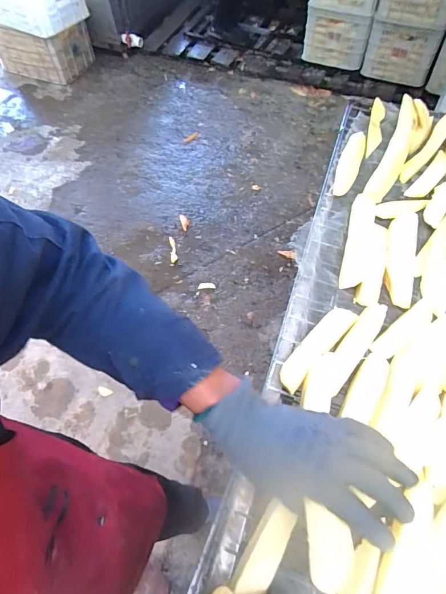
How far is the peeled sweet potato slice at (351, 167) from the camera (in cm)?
66.7
